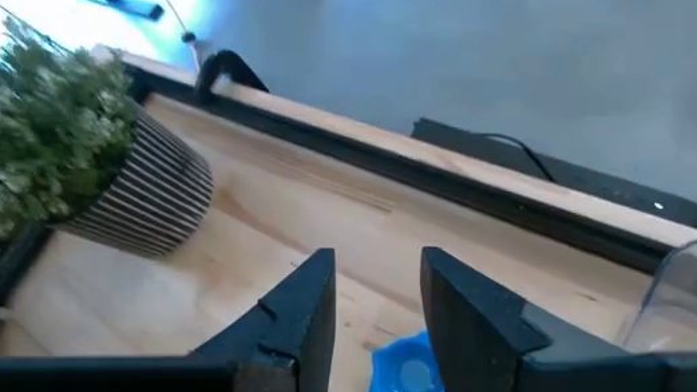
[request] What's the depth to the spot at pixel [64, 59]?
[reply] Approximately 31.2cm.
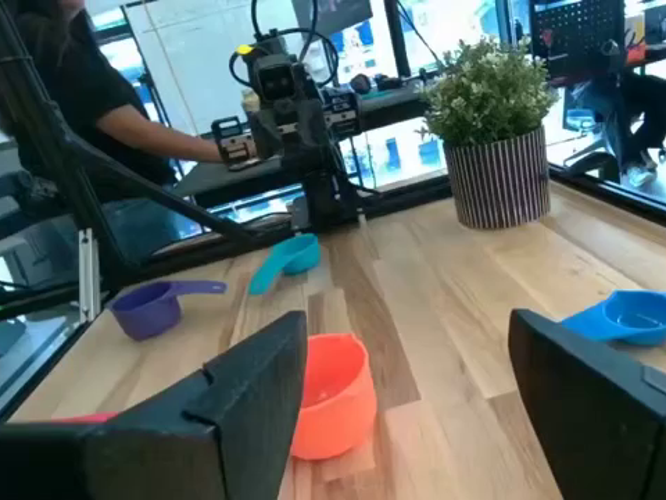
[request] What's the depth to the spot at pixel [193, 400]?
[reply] Approximately 6.5cm.
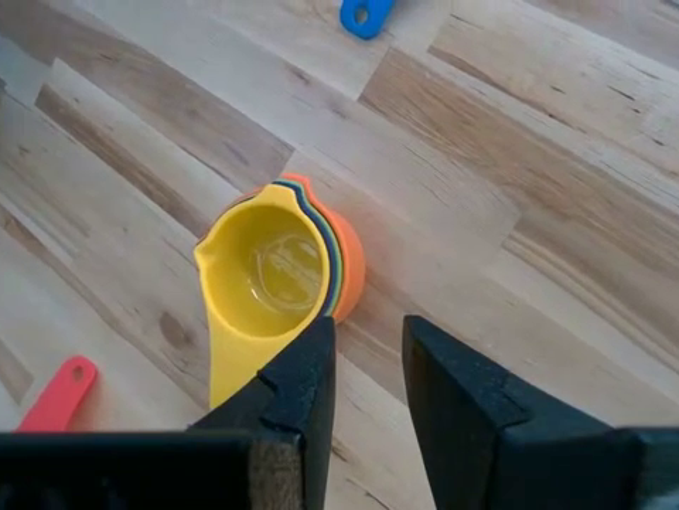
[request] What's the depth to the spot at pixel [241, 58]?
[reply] Approximately 30.9cm.
